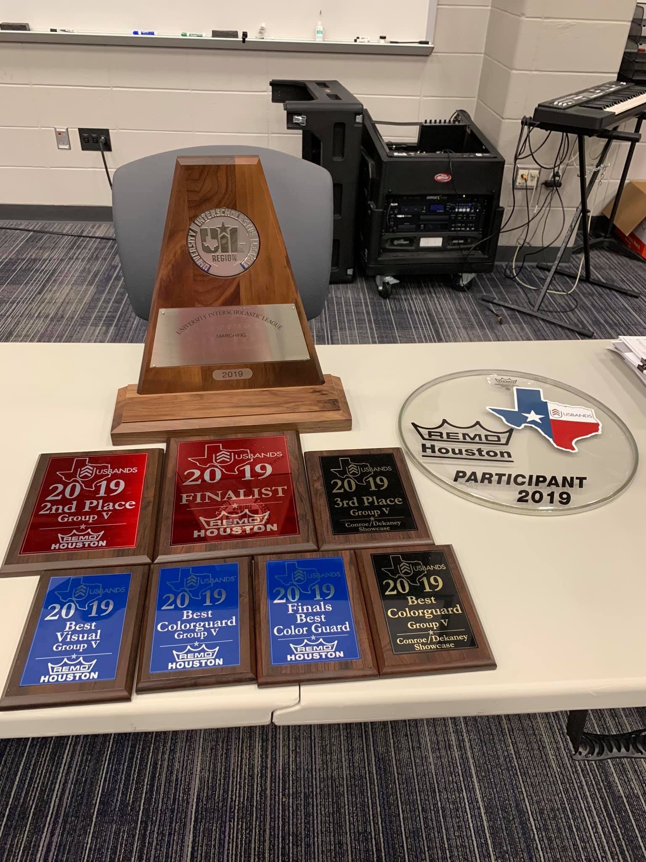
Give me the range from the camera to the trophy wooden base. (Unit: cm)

I'd say 138 centimetres.

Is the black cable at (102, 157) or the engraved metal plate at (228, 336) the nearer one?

The engraved metal plate is nearer.

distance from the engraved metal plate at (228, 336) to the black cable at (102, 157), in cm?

I get 271 centimetres.

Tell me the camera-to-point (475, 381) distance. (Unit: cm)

Maybe 149 centimetres.

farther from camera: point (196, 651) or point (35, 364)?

Point (35, 364) is farther.

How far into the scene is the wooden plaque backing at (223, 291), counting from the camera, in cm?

Depth: 133 centimetres.

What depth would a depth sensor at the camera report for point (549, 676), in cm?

104 centimetres.

